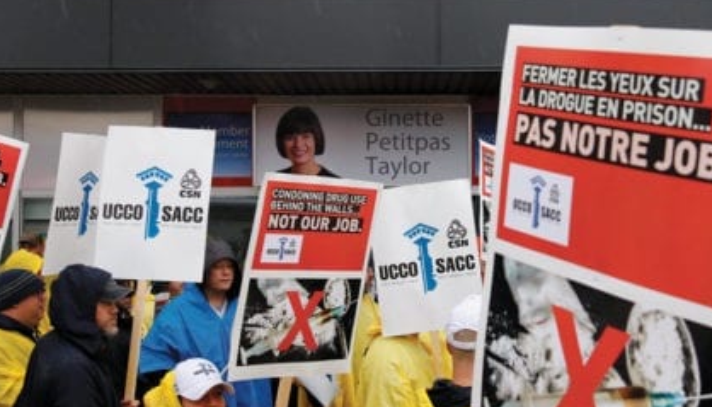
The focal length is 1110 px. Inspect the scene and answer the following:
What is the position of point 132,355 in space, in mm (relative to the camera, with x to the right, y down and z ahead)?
(-1149, 781, 5768)

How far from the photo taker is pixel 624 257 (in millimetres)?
1940

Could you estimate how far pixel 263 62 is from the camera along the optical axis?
9.64 metres

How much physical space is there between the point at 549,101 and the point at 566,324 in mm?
444

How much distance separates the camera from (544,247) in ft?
7.00

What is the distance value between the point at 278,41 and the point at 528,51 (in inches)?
297

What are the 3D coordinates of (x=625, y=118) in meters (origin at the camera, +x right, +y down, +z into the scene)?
(0.49, -0.15, 2.00)

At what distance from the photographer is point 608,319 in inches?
77.9

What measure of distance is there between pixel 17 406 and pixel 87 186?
1656 mm

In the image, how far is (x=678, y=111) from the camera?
189cm

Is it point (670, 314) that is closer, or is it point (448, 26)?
point (670, 314)

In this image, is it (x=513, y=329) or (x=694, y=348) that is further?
(x=513, y=329)

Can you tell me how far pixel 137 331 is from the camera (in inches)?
222

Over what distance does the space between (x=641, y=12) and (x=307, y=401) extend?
4.45 m

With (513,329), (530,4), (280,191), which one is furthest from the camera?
(530,4)

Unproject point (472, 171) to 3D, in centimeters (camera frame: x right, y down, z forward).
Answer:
(113, -31, 1075)

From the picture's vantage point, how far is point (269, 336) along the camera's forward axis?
495 cm

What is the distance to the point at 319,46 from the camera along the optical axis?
9.63 meters

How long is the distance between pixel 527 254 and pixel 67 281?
10.3 feet

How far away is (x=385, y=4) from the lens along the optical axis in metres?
9.61

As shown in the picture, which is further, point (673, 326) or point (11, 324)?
point (11, 324)

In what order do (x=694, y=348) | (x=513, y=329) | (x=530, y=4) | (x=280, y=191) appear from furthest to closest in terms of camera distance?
1. (x=530, y=4)
2. (x=280, y=191)
3. (x=513, y=329)
4. (x=694, y=348)

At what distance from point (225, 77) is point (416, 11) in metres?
1.85
